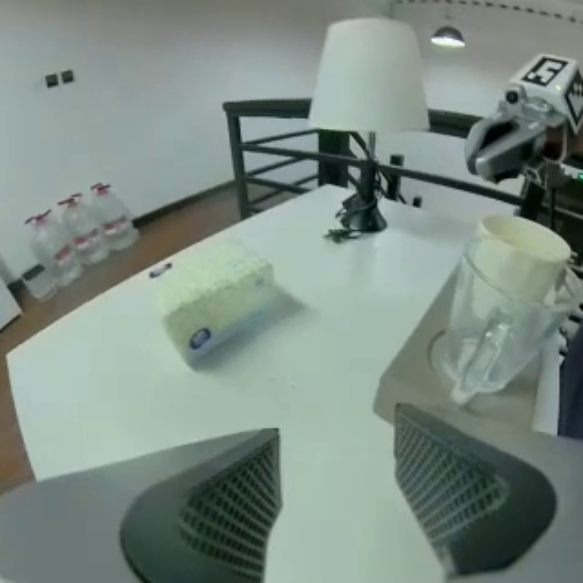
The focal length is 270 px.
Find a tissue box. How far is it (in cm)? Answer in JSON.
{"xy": [208, 294], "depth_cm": 26.4}
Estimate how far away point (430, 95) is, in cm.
368.4
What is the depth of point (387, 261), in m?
0.464
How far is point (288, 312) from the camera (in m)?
0.353
